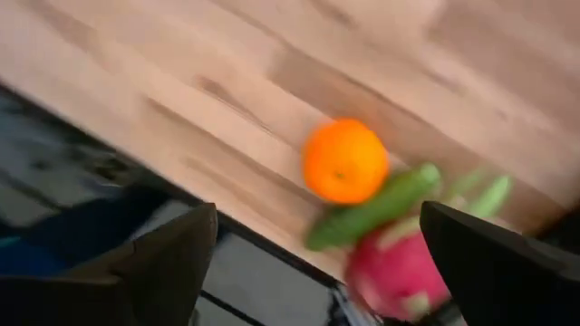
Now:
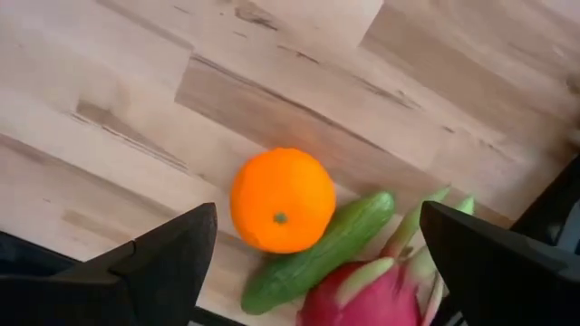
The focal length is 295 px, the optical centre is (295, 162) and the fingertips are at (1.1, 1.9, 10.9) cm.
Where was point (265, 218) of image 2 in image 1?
[328, 174]
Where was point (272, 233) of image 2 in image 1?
[333, 186]
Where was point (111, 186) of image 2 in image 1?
[219, 142]
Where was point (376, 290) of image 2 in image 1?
[413, 242]
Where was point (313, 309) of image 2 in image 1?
[360, 253]
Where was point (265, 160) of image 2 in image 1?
[331, 129]
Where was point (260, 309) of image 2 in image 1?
[317, 247]
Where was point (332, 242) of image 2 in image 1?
[381, 201]
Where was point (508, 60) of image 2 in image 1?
[570, 49]
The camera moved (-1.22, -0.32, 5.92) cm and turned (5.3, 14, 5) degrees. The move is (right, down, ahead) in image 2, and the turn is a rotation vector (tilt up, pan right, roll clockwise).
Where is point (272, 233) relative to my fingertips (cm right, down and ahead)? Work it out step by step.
Same point in image 1: (333, 186)
Lens distortion: small
Corrected for the turn = (333, 186) rotated by (-5.3, -14, -5) degrees = (264, 213)
Parallax in y = 213 - 233 = -20 px
Pixels from centre = 213 - 162 = 51 px
Depth = (focal length · move down - pixels from centre · move ahead) / parallax = (295 · (-0.32) - 51 · 5.92) / (-20) = (-94.4 - 301.92) / (-20) = -396.32 / (-20) = 19.8 cm
Right of the camera = (x - centre x) · depth / focal length = (272 - 295) · 19.8 / 295 = -1.5 cm
Down from the camera = (y - centre y) · depth / focal length = (233 - 162) · 19.8 / 295 = 4.8 cm
Offset = (right, down, depth) - fingertips = (-1.5, 4.8, 19.8) - (1.1, 1.9, 10.9) = (-2.6, 2.9, 8.9) cm
Between the fingers? no
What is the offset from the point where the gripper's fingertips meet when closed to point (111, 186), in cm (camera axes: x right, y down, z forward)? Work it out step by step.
Same point in image 1: (219, 142)
Lens distortion: small
Corrected for the turn = (219, 142) rotated by (-5.3, -14, -5) degrees = (135, 180)
Parallax in x = 135 - 111 = 24 px
Pixels from centre = 135 - 295 = -160 px
Depth = (focal length · move right - pixels from centre · move ahead) / parallax = (295 · (-1.22) - (-160) · 5.92) / 24 = (-359.9 - (-947.2)) / 24 = 587.3 / 24 = 24.5 cm
Right of the camera = (x - centre x) · depth / focal length = (111 - 295) · 24.5 / 295 = -15.3 cm
Down from the camera = (y - centre y) · depth / focal length = (186 - 162) · 24.5 / 295 = 2.0 cm
Offset = (right, down, depth) - fingertips = (-15.3, 2.0, 24.5) - (1.1, 1.9, 10.9) = (-16.4, 0.1, 13.6) cm
Between the fingers? no
